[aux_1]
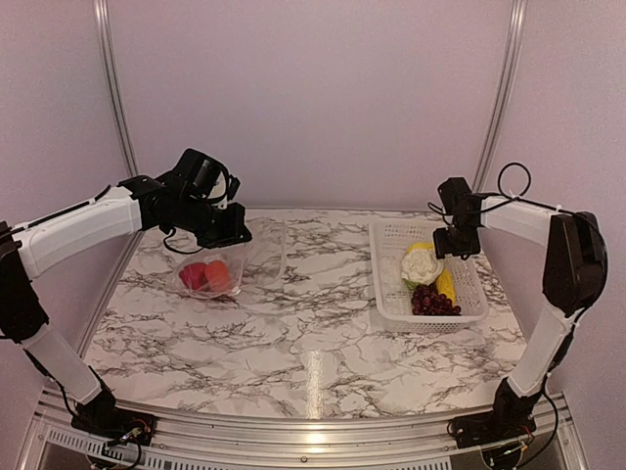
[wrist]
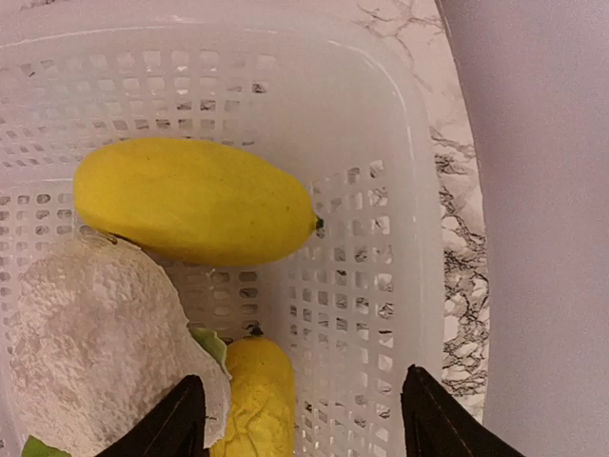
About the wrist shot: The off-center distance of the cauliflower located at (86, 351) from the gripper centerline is 67 millimetres left.
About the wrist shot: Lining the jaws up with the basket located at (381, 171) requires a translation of 30 millimetres right and 54 millimetres up.
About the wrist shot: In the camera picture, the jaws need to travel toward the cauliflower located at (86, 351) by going up.
